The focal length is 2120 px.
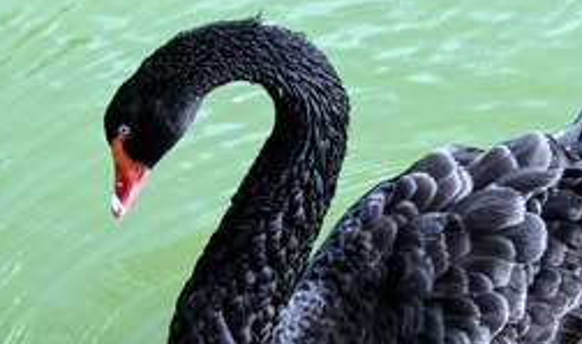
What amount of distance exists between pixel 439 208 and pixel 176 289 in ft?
3.24

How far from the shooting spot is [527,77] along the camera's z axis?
23.9 ft

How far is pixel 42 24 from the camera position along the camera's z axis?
7725 mm

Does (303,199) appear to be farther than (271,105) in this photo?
No

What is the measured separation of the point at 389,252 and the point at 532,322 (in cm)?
43

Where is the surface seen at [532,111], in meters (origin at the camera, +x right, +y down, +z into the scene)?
(0.81, -0.20, 7.09)

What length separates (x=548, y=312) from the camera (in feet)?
18.8

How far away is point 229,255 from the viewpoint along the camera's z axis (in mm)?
5767

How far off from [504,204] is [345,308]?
1.71 ft

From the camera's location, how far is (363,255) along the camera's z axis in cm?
582

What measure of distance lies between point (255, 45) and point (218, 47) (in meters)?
0.11

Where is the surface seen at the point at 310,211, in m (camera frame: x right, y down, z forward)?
(0.05, 0.11, 5.80)

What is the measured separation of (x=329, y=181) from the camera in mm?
5813

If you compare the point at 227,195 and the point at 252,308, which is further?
the point at 227,195

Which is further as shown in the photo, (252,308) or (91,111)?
(91,111)

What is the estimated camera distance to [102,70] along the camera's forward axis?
7434 mm

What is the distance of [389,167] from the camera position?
6.91 metres

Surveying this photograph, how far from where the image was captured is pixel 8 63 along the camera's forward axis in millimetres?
7508

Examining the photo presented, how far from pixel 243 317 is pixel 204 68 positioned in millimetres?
687

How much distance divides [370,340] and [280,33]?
863 millimetres

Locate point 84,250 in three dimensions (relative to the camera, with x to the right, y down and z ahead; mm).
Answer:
(-635, 241, 6549)
